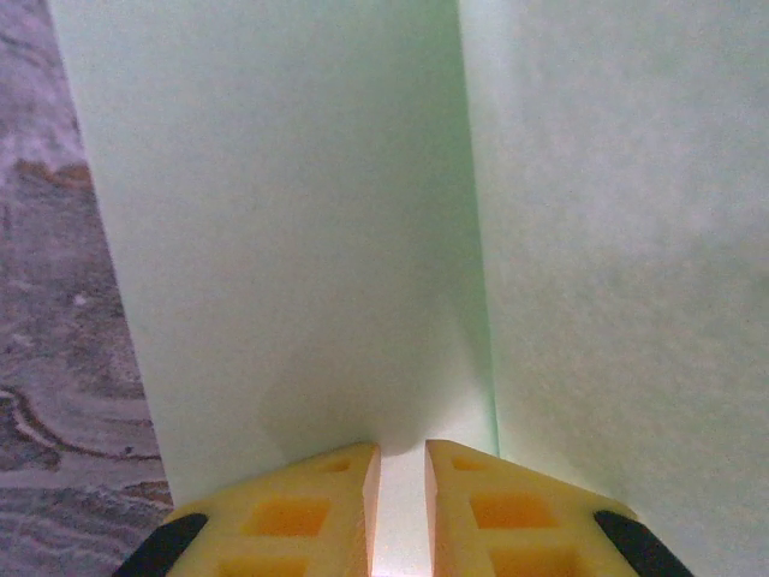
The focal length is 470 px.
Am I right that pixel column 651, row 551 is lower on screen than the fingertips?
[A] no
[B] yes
[B] yes
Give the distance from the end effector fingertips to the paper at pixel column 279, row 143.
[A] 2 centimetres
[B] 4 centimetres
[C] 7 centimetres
[C] 7 centimetres
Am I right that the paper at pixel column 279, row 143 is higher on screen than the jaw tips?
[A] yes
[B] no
[A] yes
